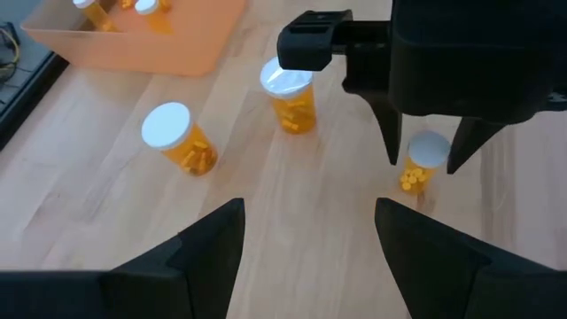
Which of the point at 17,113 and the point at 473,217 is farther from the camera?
the point at 17,113

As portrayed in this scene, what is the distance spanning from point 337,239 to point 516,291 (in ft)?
0.623

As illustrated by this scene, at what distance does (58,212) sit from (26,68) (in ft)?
7.577

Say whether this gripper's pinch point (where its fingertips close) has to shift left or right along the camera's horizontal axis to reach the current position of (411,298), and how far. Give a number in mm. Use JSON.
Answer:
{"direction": "right", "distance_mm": 27}

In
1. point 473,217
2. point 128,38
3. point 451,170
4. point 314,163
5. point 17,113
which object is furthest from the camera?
point 17,113

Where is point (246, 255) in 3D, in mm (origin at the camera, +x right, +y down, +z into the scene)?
(-33, 79, 243)

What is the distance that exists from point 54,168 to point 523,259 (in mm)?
417

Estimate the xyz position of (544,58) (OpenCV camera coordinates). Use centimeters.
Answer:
(6.9, -2.8, 7.6)

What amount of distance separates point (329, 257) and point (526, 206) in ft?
0.516

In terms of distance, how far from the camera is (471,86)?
0.089 metres

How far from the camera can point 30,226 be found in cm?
29.7

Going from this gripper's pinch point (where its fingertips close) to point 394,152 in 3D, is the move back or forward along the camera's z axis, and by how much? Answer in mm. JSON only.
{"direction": "forward", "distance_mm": 89}

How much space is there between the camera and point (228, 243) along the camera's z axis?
8.5 cm

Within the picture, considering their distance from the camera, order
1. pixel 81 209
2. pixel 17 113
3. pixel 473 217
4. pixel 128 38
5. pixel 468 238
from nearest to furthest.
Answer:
pixel 468 238
pixel 473 217
pixel 81 209
pixel 128 38
pixel 17 113

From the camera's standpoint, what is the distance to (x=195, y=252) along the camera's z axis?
0.216 ft

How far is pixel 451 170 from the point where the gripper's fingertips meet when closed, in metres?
0.130

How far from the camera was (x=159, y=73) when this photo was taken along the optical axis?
370mm

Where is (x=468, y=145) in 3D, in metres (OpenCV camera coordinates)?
(0.109, -0.010, 0.170)

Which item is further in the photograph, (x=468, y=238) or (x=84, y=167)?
(x=84, y=167)

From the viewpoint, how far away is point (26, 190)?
1.055 ft

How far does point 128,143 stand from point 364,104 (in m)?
0.264

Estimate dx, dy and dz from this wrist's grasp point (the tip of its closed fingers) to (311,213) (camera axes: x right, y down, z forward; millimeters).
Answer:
(12, 26, 139)

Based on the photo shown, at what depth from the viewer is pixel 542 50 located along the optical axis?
0.246 ft

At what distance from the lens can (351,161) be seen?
26.4 cm

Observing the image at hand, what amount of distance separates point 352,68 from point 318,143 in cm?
12.7

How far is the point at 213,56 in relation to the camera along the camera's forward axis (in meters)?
0.353

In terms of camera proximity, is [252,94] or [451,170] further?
[252,94]
